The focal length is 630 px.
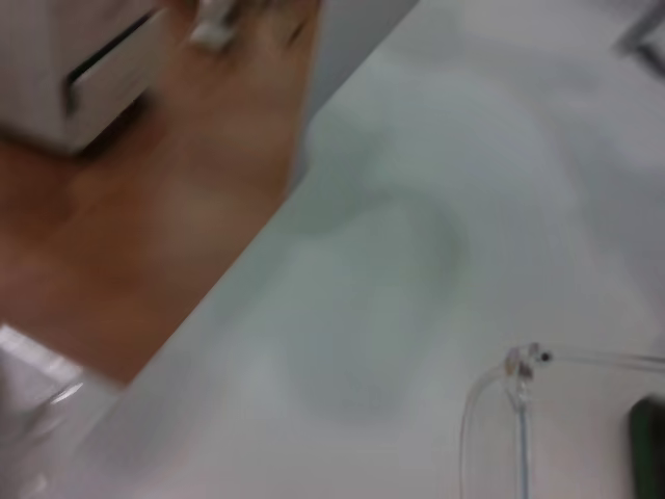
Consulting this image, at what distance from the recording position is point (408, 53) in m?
0.536

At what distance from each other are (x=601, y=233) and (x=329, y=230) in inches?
7.83

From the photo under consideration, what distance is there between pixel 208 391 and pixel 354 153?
205mm

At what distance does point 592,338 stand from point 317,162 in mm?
208

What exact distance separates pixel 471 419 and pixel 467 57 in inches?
13.46

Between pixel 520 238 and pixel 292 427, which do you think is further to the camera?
pixel 520 238

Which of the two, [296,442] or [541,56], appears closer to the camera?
[296,442]

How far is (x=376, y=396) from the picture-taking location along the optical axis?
1.084ft

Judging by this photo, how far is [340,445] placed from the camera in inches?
12.17

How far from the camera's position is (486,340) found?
36.6 cm

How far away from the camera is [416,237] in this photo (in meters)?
0.406

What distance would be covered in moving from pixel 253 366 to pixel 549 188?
267 mm

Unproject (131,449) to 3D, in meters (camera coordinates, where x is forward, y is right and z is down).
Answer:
(0.284, -0.093, 0.088)

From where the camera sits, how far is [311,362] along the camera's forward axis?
0.334 metres

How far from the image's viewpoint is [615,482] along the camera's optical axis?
1.075 ft

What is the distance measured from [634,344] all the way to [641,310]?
0.103 ft

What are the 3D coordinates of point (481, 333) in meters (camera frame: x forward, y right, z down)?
(0.369, 0.083, 0.047)

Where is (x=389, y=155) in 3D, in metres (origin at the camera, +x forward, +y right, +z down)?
(0.449, 0.035, -0.069)

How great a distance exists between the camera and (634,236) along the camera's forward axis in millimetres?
454

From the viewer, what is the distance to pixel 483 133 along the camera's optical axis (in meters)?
0.491

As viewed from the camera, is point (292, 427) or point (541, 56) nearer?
point (292, 427)

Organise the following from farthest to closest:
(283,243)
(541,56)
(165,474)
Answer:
(541,56) > (283,243) > (165,474)

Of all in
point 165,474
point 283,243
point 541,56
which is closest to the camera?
point 165,474
